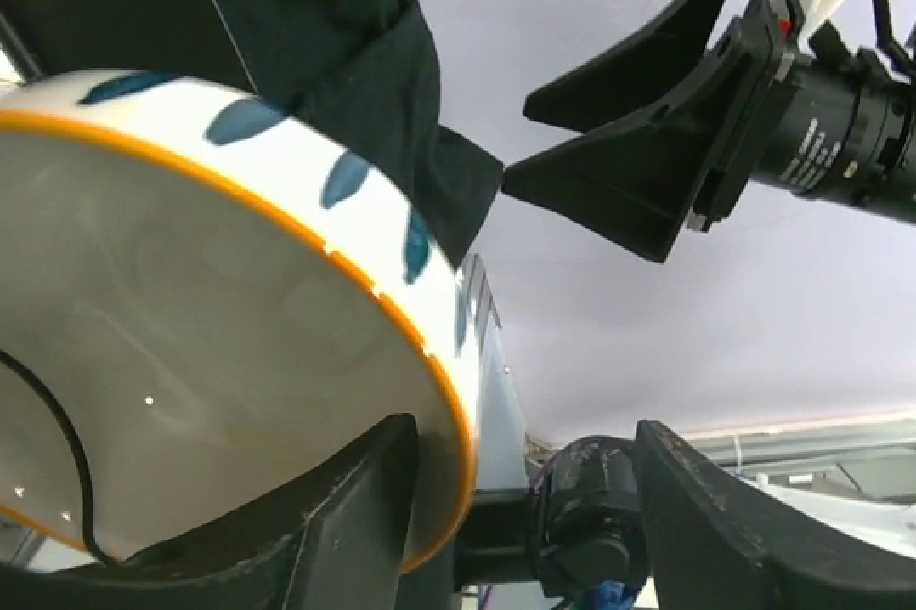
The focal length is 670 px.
### what's the forward distance to the black cloth near (323, 14) from the fingertips along the tool axis
Answer in a sentence.
The remaining forward travel before the fingers are even with the black cloth near (323, 14) is 24.3 cm.

### Does aligning the hand with the black cloth near (323, 14) involve moving right?
nope

